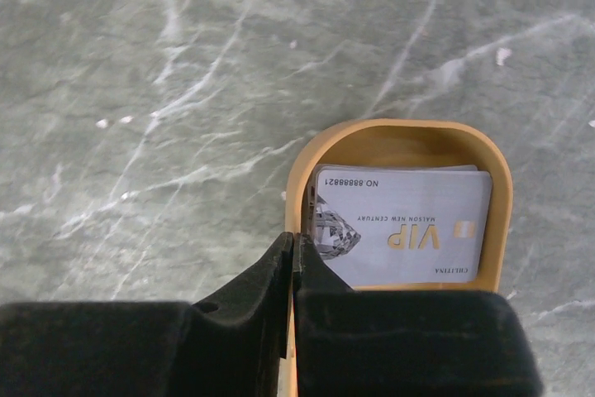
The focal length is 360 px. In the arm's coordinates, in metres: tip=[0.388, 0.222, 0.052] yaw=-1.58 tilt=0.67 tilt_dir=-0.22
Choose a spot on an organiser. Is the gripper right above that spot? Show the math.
Organiser: pixel (385, 142)
Where the gripper would land: (283, 214)
Error right in the image ~ 0.052 m
Error up in the image ~ 0.037 m
Image right, in the arm's axes = (cos(yaw), sin(yaw)) = (cos(-1.58), sin(-1.58)) = (-0.009, -1.000)
Image up, in the arm's axes = (-sin(yaw), cos(yaw)) = (1.000, -0.009)
Move = error right * image right + error up * image up = 0.052 * (-0.009, -1.000) + 0.037 * (1.000, -0.009) = (0.037, -0.052) m
Target = tip + move = (0.388, 0.222) + (0.037, -0.052) = (0.425, 0.170) m
Length of the move = sqrt(0.037**2 + (-0.052)**2) = 0.064 m
Lined up (within 0.02 m)? 0.064 >= 0.02, so no
